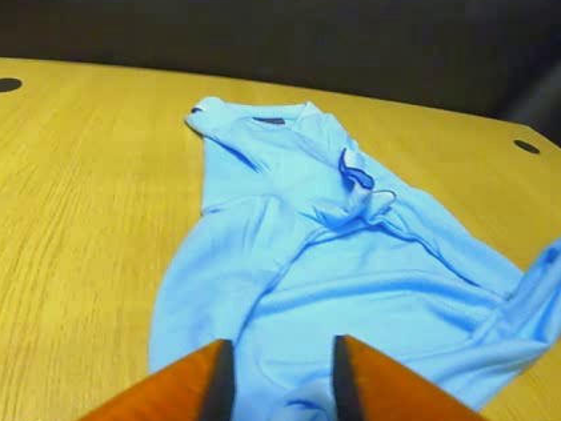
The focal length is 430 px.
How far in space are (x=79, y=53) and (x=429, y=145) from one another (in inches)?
20.59

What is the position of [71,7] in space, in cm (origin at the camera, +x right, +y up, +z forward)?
(-30.5, 32.1, 49.2)

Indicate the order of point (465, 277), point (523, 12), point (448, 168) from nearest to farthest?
point (465, 277) → point (448, 168) → point (523, 12)

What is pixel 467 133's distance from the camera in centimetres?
60.7

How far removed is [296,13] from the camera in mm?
562

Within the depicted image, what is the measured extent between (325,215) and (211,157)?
13.3 centimetres

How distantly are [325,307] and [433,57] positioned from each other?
0.580 metres

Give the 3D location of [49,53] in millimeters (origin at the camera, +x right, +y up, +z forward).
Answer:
(-349, 256, 531)

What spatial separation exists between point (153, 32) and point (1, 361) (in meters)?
0.533

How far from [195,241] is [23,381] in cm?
14.4

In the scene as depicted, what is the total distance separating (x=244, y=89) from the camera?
0.576 m

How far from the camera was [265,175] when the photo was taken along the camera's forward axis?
353 mm

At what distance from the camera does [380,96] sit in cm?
67.8

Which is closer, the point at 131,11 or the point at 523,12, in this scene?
the point at 131,11

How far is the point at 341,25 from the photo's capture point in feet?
1.917

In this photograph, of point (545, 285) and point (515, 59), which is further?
point (515, 59)

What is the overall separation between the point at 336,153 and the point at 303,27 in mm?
292

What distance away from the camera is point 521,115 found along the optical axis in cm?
75.2

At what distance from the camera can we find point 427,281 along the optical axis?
10.69 inches

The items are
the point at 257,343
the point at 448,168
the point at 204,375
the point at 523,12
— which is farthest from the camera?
the point at 523,12

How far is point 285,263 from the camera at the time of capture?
0.879 feet

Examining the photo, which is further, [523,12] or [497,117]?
[497,117]

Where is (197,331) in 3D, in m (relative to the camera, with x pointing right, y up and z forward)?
(-0.043, -0.072, 0.213)
